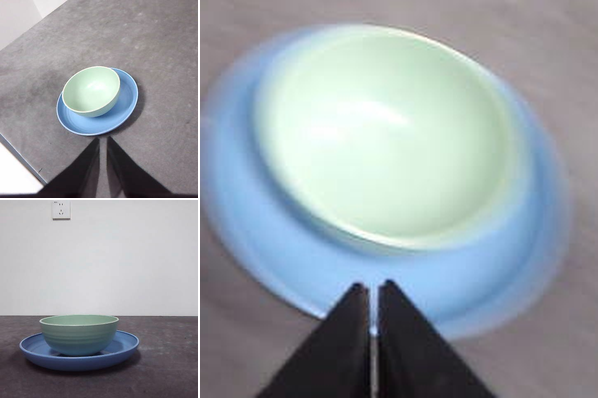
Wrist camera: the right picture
Query: How far apart, point to point, are the spot at (561, 287) and the bowl at (385, 138) (cm)? Roughly is fine. Tell me briefly.
Result: ~13 cm
Query: what is distance of the plate at (234, 224) to the camera
I need it in cm. Roughly is fine. Answer in a sentence.
Result: Its depth is about 38 cm.
Query: depth from camera for the bowl at (385, 138)
I need it in cm. Roughly is fine. Answer in a sentence.
Result: The bowl at (385, 138) sits about 44 cm away.
Query: Tell me which of the spot at (553, 270) and the spot at (564, 31) sits nearer to the lens. Answer in a sentence.
Result: The spot at (553, 270) is nearer.
